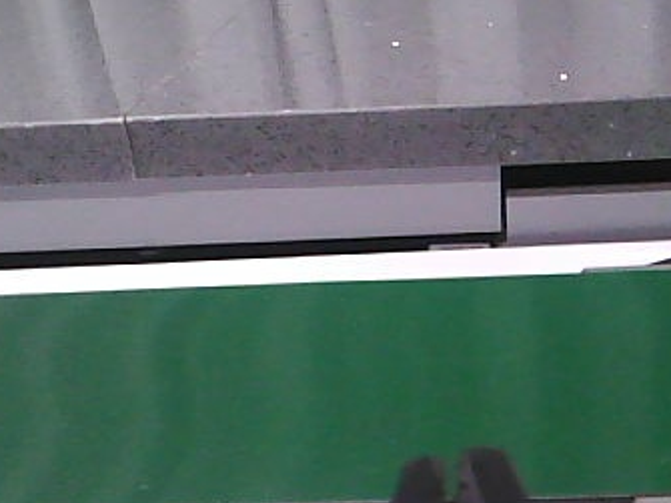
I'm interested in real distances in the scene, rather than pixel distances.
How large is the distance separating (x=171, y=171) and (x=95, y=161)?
0.045m

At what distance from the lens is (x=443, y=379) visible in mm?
358

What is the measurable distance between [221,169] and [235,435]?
0.968 feet

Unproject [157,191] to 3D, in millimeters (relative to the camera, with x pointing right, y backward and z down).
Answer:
(-110, -632, -37)

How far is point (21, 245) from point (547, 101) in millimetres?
348

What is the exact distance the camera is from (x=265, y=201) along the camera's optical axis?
62.9 cm

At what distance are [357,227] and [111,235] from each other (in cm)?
15.8

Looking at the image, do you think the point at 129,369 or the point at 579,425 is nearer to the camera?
the point at 579,425

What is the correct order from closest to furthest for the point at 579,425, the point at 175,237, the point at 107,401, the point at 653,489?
the point at 653,489 → the point at 579,425 → the point at 107,401 → the point at 175,237

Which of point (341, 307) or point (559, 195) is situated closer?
point (341, 307)

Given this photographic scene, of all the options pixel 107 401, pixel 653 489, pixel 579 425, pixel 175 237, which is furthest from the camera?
pixel 175 237

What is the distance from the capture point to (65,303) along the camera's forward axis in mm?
445

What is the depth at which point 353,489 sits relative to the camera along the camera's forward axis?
1.008 feet

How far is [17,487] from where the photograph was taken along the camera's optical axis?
32.8 centimetres

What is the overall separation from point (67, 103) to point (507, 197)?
0.283m

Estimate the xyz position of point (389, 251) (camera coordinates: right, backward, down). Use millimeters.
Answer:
(35, -640, 0)

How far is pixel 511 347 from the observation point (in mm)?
373

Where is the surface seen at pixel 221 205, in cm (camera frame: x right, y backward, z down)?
(-7.1, -63.4, -2.9)

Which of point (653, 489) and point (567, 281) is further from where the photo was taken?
point (567, 281)

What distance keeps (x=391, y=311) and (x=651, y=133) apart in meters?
0.247

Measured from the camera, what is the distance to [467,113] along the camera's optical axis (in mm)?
577

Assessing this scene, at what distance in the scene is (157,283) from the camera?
2.043 feet

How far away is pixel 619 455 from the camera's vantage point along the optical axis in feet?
1.001
